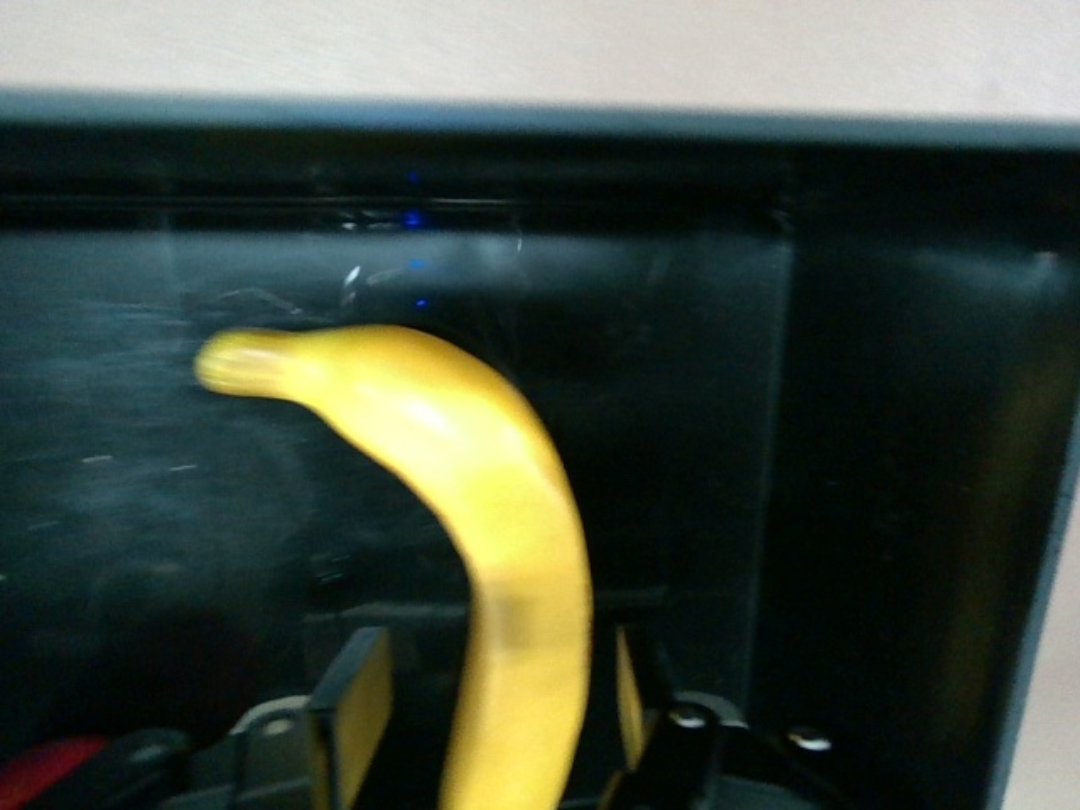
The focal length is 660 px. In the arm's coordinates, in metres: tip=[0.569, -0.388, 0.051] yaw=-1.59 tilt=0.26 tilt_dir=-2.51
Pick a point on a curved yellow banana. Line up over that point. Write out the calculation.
Curved yellow banana: pixel (414, 400)
Spot straight below the gripper: (501, 642)
Error right in the image ~ -0.018 m
Error up in the image ~ 0.064 m
Image right, in the arm's axes = (cos(yaw), sin(yaw)) = (cos(-1.59), sin(-1.59)) = (-0.019, -1.000)
Image up, in the arm's axes = (-sin(yaw), cos(yaw)) = (1.000, -0.019)
Move = error right * image right + error up * image up = -0.018 * (-0.019, -1.000) + 0.064 * (1.000, -0.019) = (0.064, 0.017) m
Target = tip + move = (0.569, -0.388) + (0.064, 0.017) = (0.633, -0.371) m
Length of the move = sqrt(0.064**2 + 0.017**2) = 0.066 m
Lined up before the move (within 0.02 m)? 0.066 >= 0.02, so no
